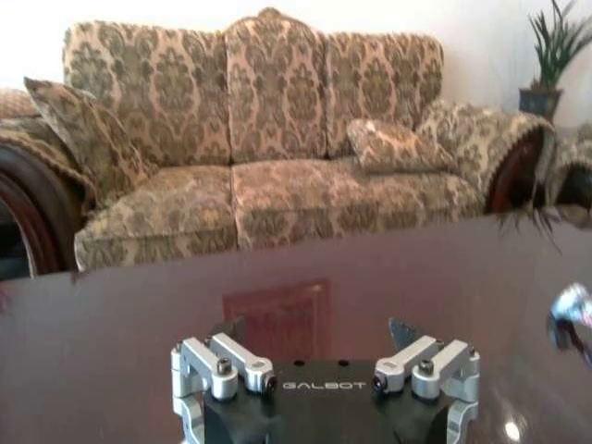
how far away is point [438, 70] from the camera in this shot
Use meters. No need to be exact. That's 1.77 meters.
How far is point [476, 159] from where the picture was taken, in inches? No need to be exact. Maybe 53 inches.
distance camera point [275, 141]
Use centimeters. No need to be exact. I'd estimate 160 centimeters.
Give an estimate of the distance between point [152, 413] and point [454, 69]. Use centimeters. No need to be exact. Best guess: 240 centimeters.
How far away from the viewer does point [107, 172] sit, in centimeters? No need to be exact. Its depth is about 109 centimeters.
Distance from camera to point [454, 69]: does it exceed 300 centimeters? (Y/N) N
